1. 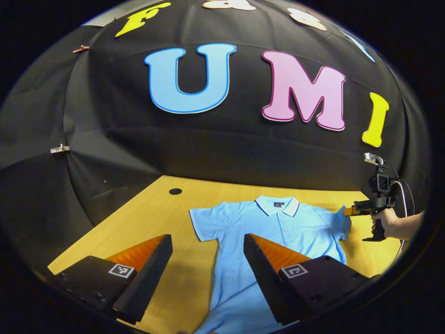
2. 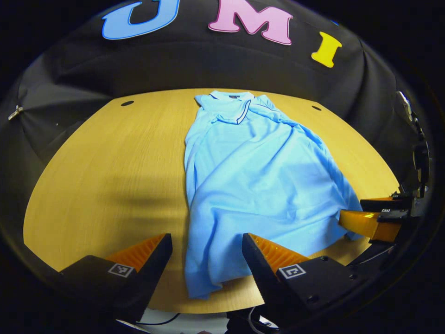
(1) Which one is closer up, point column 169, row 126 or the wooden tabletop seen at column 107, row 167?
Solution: The wooden tabletop seen at column 107, row 167.
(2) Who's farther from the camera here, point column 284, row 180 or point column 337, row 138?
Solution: Point column 337, row 138.
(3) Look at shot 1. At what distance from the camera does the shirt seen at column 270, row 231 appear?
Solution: 351mm.
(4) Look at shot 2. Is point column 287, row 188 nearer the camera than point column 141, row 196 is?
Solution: No.
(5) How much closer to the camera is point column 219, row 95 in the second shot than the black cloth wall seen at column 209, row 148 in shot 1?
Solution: 85mm.
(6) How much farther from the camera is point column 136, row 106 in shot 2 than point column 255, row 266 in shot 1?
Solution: 299mm.
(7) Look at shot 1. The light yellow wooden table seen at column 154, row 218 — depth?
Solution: 387mm.
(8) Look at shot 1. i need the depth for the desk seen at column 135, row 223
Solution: 351mm.
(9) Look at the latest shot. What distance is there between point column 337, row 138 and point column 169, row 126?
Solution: 481mm.
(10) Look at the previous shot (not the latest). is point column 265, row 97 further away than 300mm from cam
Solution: Yes.
